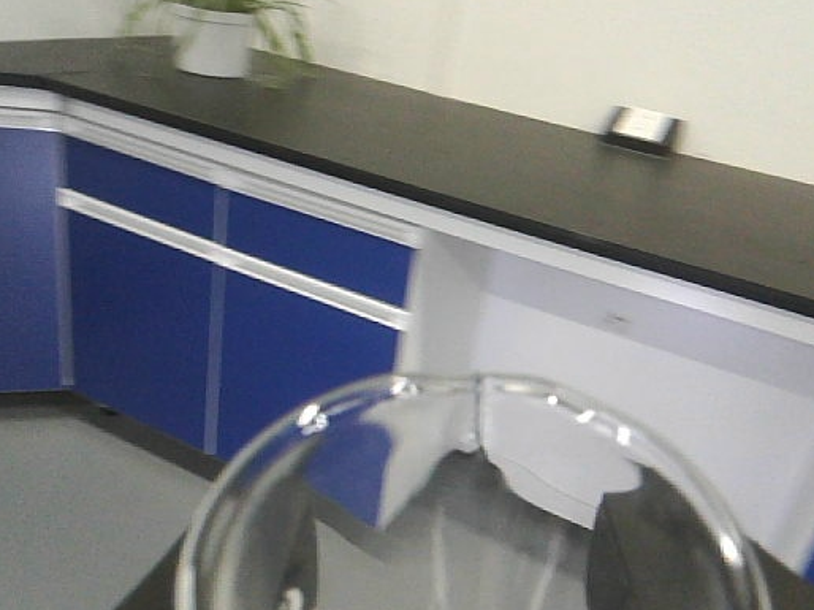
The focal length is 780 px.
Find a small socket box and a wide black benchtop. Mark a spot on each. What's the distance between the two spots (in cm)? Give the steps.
Small socket box: at (643, 129), depth ≈ 165.4 cm
Wide black benchtop: at (471, 159), depth ≈ 137.5 cm
Difference across the image ≈ 38.9 cm
Depth difference = 165.4 − 137.5 = 27.9 cm
Total distance = √(difference across the image² + depth difference²) = √(38.9² + 27.9²) = 47.9 cm
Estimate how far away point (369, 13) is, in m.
1.906
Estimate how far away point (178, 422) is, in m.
1.620
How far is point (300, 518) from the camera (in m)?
0.103
